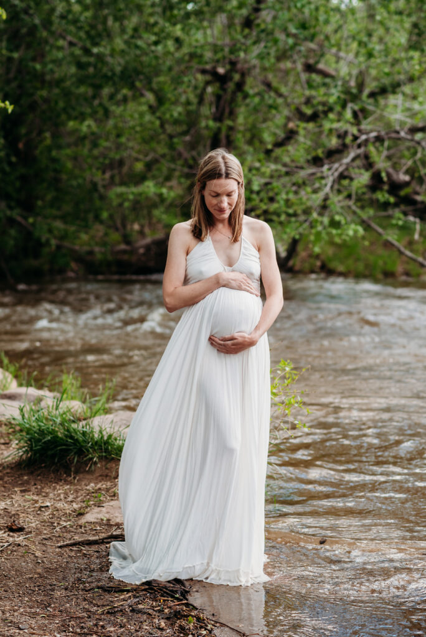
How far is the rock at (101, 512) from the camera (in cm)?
455.1
